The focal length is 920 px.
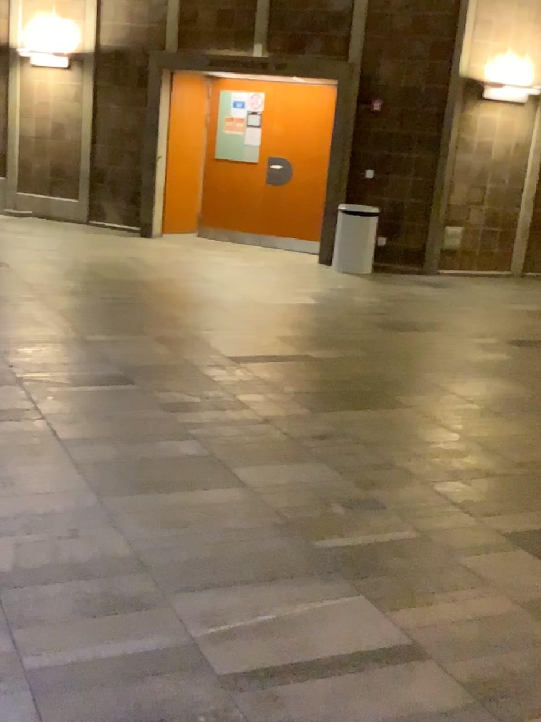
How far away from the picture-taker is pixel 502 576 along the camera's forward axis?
3053mm

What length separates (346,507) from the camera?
352cm

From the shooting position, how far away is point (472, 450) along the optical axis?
4.27 meters

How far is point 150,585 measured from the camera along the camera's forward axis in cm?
277

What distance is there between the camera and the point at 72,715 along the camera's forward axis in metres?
2.11

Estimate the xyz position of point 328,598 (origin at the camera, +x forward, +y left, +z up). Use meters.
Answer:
(2.80, -0.18, -0.72)

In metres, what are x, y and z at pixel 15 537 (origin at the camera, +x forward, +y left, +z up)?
(2.98, 0.83, -0.57)

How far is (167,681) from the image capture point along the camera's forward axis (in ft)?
7.52

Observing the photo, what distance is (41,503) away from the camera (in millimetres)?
3278

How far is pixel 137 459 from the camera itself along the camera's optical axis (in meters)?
3.82

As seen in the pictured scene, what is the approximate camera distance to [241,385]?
496cm

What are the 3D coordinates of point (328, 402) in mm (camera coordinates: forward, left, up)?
(4781, -302, -218)
